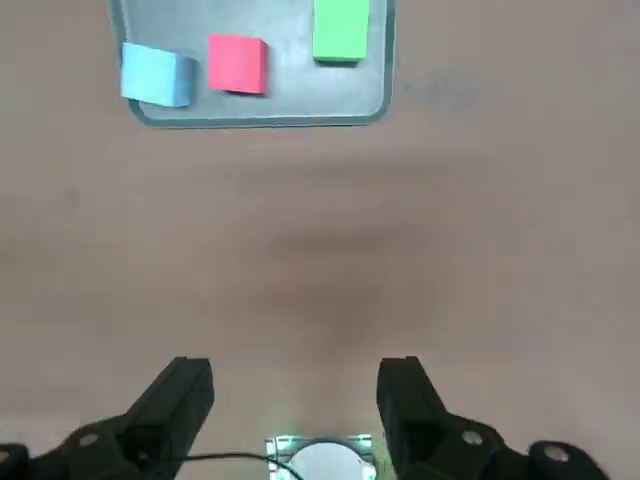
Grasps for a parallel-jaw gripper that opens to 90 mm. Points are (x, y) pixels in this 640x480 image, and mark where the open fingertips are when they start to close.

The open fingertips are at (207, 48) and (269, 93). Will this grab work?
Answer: Yes

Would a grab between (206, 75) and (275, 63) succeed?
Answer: Yes

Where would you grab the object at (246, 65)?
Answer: [[206, 62], [274, 69]]

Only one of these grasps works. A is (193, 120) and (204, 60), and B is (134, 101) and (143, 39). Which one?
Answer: B

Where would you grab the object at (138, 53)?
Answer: [[154, 106], [164, 45]]

